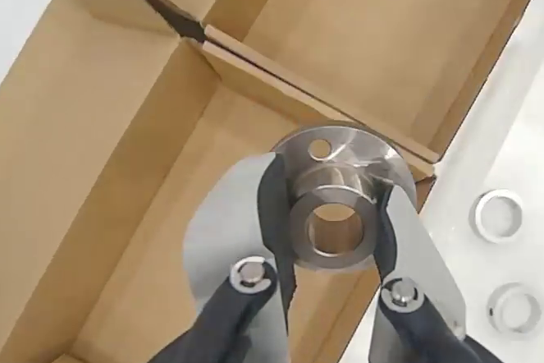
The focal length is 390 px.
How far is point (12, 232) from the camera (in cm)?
34.4
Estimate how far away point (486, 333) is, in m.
0.359
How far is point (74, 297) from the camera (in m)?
0.330
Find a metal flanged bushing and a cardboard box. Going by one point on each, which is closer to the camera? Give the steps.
Metal flanged bushing: pixel (342, 172), depth ≈ 12.5 cm
Cardboard box: pixel (43, 264), depth ≈ 30.0 cm
Comparison: 12.5 < 30.0
Closer to the camera: metal flanged bushing
